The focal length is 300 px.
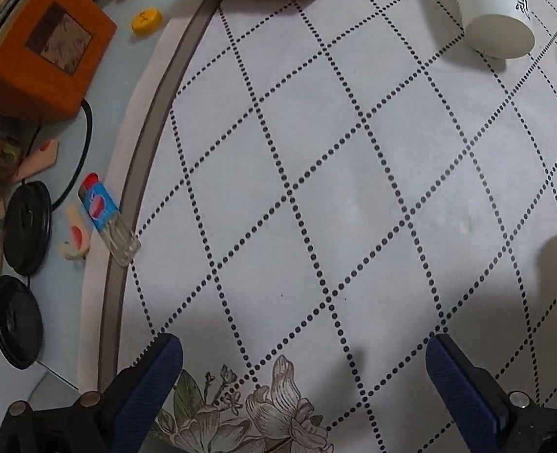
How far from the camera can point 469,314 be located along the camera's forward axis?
5.72 inches

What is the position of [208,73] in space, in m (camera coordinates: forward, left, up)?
(0.202, 0.054, 0.116)

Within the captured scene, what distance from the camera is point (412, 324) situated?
0.497 ft

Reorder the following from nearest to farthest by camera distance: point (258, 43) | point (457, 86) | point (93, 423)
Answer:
point (93, 423) < point (457, 86) < point (258, 43)

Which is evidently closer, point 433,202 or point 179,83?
point 433,202

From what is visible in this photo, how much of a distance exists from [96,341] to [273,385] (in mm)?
141

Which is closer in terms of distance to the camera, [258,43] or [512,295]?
[512,295]

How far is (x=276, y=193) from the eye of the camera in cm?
17.8

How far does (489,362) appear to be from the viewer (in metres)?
0.137

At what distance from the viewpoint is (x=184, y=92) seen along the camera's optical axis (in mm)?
204

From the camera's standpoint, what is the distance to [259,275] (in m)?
0.172

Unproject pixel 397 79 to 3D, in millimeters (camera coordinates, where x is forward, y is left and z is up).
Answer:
(175, -79, 102)

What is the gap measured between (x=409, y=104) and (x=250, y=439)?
0.241 m

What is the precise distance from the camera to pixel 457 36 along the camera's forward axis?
0.566ft

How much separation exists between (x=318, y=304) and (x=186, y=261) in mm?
85

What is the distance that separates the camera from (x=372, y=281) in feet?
0.524

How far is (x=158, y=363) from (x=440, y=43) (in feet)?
0.860

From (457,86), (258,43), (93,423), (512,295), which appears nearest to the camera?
(93,423)

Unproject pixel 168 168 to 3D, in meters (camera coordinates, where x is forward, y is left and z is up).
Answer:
(0.195, 0.076, 0.040)

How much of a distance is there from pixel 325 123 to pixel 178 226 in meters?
0.114

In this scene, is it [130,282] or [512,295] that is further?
[130,282]

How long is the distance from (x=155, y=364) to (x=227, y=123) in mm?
156

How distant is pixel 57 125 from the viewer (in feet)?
0.782
